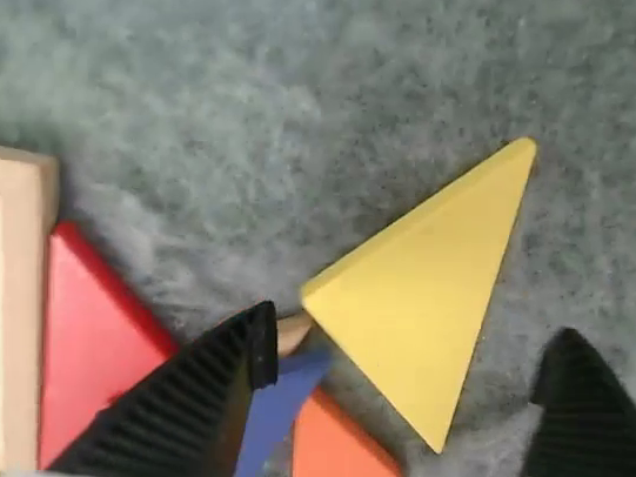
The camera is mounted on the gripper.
How much distance separates the camera from the spot at pixel (300, 262)? Tell me briefly.

Relative to the camera, the spot at pixel (300, 262) sits at a depth of 5.8 inches.

How much distance separates the camera from the spot at pixel (543, 268)? Tell me briefly.

Relative to the camera, the spot at pixel (543, 268) sits at a depth of 5.8 inches.

How much distance separates the camera from the spot at pixel (608, 456)? Tell me briefly.

Relative to the camera, the spot at pixel (608, 456) sits at a depth of 3.2 inches.

How much distance separates the camera from the spot at pixel (107, 145)? Tell me briefly.

Relative to the camera, the spot at pixel (107, 145) sits at a depth of 5.3 inches.

How much distance separates the camera from the spot at pixel (28, 467)? Tell me briefly.

Relative to the camera, the spot at pixel (28, 467) sits at a depth of 6.3 inches.

How much distance separates the camera from the spot at pixel (361, 243)? Tell me briefly.

Relative to the camera, the spot at pixel (361, 243) sits at a depth of 5.7 inches.

Let me know the depth of the spot at pixel (236, 338). Tell me briefly.

From the lens, the spot at pixel (236, 338) is about 4.3 inches away.

Report the point-to-point distance between the spot at pixel (300, 262) and the spot at pixel (608, 456). Tell me briefly.

The spot at pixel (300, 262) and the spot at pixel (608, 456) are 3.4 inches apart.

